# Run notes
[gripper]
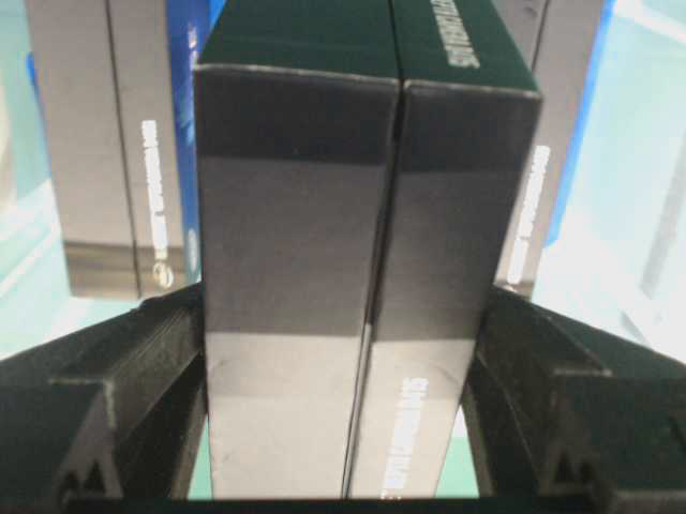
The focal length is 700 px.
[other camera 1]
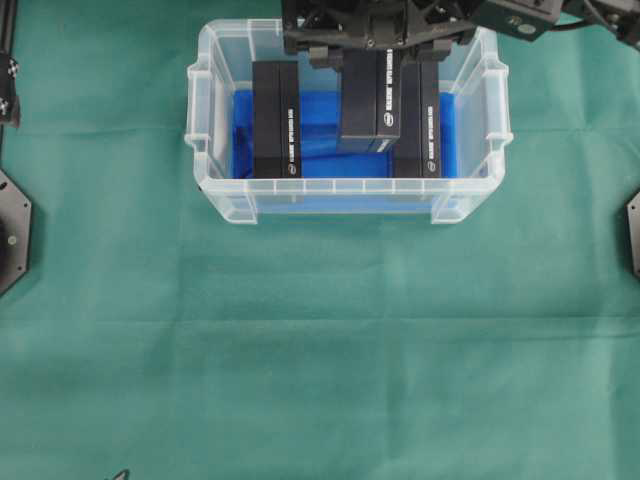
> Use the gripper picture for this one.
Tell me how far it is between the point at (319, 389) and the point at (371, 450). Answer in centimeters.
About 2.3 cm.
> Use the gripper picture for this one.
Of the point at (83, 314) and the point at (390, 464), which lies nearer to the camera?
The point at (390, 464).
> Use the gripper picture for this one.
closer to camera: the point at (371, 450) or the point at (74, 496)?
The point at (74, 496).
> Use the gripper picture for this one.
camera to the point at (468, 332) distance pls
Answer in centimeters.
About 12.1 cm.
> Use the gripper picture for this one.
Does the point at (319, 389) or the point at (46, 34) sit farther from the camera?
The point at (46, 34).
